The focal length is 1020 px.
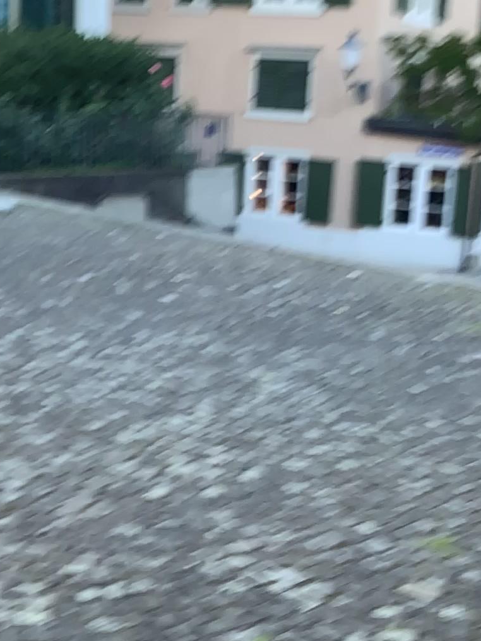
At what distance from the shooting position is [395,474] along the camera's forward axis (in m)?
4.06

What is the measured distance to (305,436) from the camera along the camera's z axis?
175 inches

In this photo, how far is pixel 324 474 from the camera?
397 cm

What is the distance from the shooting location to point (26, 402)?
4.46m

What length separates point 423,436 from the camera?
15.2 ft

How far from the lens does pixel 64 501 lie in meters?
3.41

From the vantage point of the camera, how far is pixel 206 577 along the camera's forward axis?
296 cm

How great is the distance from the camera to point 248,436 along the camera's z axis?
4355 millimetres

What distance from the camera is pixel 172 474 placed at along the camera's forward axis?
3.80 m
